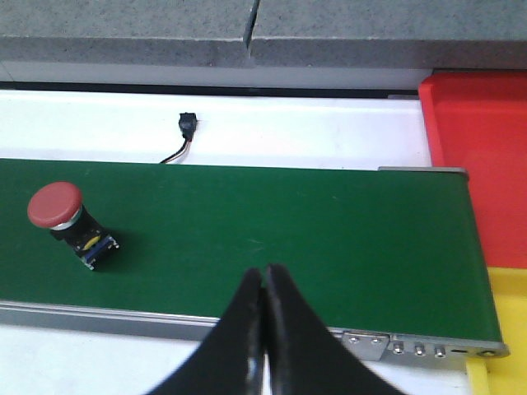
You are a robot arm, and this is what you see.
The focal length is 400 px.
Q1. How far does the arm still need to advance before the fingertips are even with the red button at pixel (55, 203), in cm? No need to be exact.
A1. 17 centimetres

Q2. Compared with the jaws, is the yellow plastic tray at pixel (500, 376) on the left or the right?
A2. right

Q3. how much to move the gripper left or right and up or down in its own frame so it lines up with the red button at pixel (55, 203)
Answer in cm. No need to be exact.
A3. left: 15 centimetres, down: 4 centimetres

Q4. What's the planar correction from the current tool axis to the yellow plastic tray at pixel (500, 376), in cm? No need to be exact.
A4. right: 19 centimetres, down: 19 centimetres

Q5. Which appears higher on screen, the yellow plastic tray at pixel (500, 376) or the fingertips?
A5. the fingertips

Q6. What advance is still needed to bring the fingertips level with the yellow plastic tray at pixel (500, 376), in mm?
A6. 161 millimetres

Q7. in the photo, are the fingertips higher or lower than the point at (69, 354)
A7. higher

